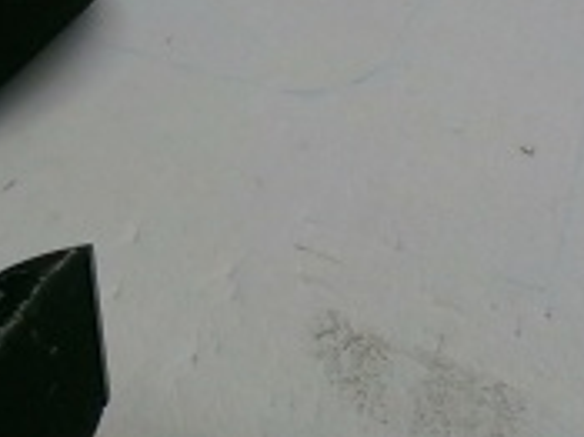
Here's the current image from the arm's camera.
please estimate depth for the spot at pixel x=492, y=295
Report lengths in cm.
18.5 centimeters
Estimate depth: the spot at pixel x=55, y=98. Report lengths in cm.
24.0 centimeters
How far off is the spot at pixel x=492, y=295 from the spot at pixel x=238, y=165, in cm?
8.3 centimeters
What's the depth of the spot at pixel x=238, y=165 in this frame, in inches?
8.6 inches
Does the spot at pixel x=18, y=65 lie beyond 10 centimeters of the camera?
yes
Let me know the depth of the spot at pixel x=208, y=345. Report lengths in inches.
6.7 inches
